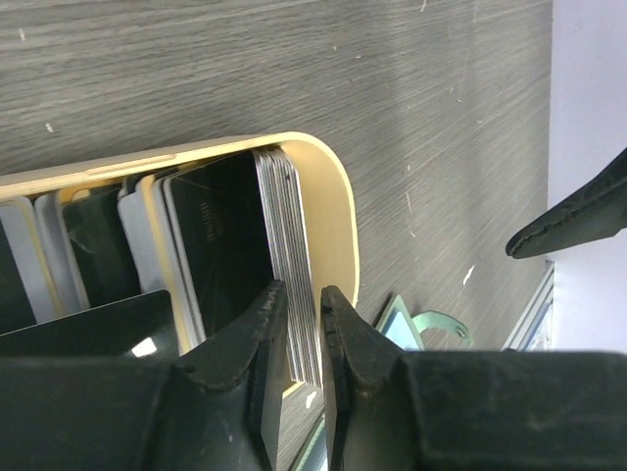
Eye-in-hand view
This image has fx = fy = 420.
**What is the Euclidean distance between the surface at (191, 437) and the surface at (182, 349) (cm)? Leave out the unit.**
11.1

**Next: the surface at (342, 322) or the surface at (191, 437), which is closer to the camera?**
surface at (191, 437)

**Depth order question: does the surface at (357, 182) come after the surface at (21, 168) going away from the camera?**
Yes

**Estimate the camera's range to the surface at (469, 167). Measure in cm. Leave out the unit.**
38.5

